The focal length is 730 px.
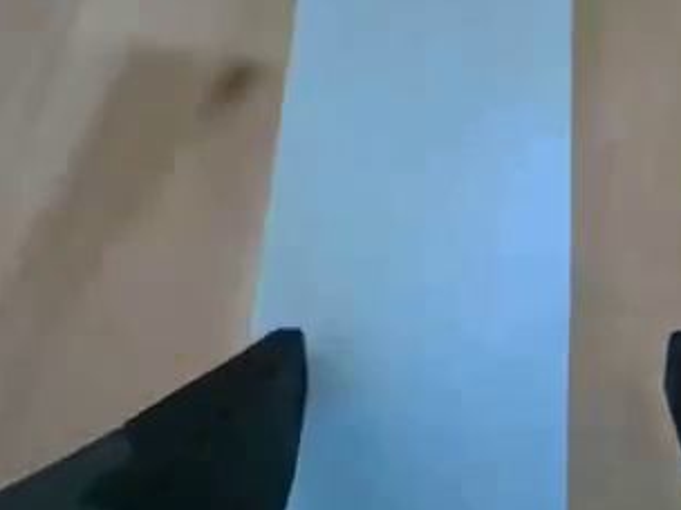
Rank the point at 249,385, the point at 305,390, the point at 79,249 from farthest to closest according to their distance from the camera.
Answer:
the point at 79,249 > the point at 305,390 > the point at 249,385

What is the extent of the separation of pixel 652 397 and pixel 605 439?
11 millimetres

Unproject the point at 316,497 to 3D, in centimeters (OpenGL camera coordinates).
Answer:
(-0.3, -3.8, -11.5)

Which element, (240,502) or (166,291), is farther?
(166,291)

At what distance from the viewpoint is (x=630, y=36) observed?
13.5cm

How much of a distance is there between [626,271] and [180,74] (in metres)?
0.09

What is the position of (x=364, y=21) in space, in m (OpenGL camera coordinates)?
(0.005, 0.045, -0.140)

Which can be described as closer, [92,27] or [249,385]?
[249,385]

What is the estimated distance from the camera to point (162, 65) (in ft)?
0.46

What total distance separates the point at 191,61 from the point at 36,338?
2.24 inches

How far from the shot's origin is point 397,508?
0.372 feet

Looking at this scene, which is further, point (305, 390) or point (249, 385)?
point (305, 390)

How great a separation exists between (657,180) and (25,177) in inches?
4.48

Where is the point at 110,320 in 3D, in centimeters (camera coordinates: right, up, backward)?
(-3.8, -1.1, -12.8)

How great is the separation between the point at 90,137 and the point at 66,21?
2.6cm

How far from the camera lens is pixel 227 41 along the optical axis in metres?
0.14

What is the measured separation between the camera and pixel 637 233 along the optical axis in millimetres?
124

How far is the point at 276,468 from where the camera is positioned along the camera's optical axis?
3.69 inches

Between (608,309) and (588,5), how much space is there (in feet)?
0.20

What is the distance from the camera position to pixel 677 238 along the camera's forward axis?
4.86 inches

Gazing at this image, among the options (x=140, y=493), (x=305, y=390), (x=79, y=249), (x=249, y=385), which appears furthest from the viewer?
(x=79, y=249)

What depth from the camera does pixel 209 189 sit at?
133 mm

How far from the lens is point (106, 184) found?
0.443ft
